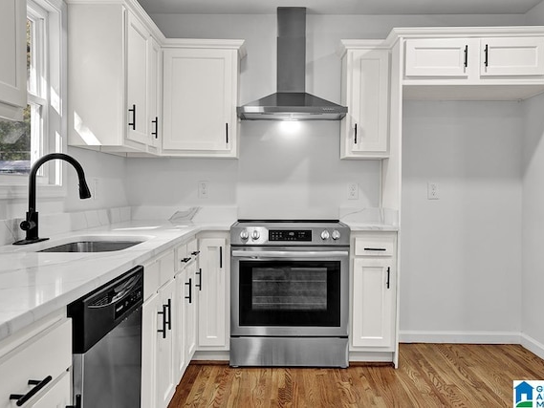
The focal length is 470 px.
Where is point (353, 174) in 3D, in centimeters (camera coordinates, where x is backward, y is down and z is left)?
(-372, -24, -65)

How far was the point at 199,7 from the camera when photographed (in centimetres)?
358

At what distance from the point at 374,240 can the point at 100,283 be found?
84.5 inches

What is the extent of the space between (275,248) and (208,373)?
3.03 ft

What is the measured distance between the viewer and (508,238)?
12.0ft

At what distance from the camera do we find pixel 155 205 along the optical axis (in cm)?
375

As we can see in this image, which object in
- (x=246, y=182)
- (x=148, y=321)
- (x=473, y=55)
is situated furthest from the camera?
(x=246, y=182)

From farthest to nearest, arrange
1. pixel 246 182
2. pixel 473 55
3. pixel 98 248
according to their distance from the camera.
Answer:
pixel 246 182 > pixel 473 55 > pixel 98 248

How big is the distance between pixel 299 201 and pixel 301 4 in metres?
1.49

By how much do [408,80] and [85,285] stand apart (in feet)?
8.53

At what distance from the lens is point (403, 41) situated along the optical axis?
316cm

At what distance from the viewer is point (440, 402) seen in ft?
8.62

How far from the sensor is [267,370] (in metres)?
3.13

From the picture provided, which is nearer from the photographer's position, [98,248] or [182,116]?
[98,248]

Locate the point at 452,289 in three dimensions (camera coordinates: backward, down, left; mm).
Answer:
(-3697, 673, -1430)

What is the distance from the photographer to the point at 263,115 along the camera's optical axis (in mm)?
3451

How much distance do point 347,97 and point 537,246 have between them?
1765mm

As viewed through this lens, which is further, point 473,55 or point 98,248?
point 473,55

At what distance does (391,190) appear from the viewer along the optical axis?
3.36 m

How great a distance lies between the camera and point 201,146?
3.42 meters

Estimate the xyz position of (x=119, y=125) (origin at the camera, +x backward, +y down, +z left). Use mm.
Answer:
(-2642, -439, 855)

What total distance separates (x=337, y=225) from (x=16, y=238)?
1.96 meters
